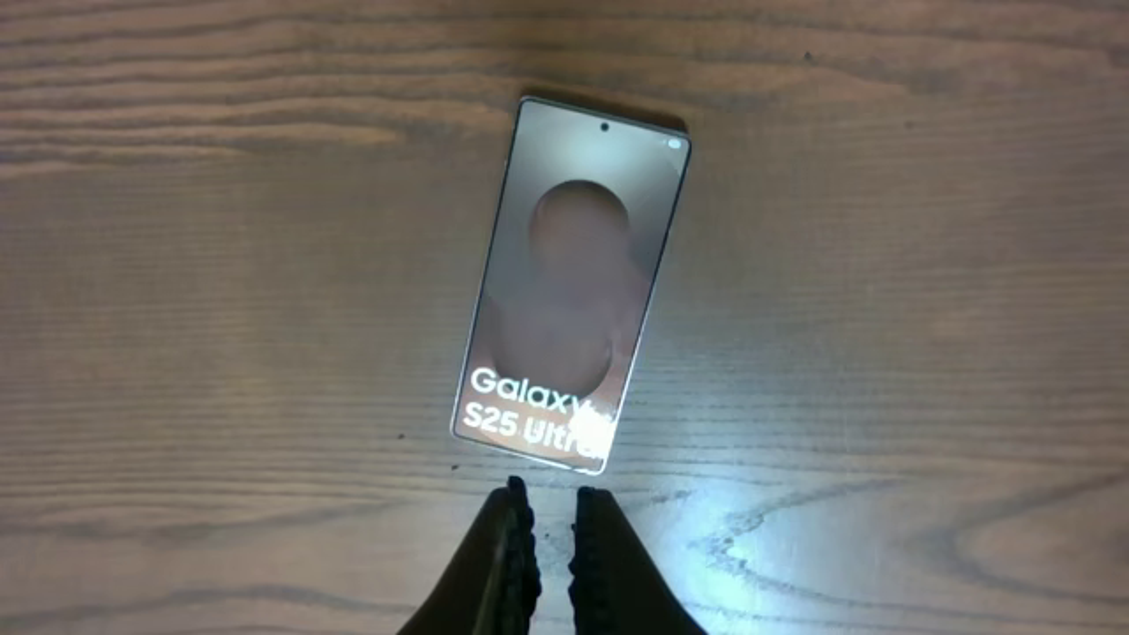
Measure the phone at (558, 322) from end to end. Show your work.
Real size: about 16.2 cm
Edges: (526, 456), (608, 115)
Size in pixels = sqrt((608 - 526)^2 + (456 - 115)^2) = 351 px
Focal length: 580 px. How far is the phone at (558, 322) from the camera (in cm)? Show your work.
Distance = focal length * real size / size in pixels = 580 * 16.2 / 351 = 26.8 cm
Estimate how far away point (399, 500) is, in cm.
30.1
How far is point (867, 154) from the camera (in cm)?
25.0
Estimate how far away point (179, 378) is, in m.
0.292
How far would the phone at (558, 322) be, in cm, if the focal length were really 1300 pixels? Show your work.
Distance = focal length * real size / size in pixels = 1300 * 16.2 / 351 = 60.0 cm
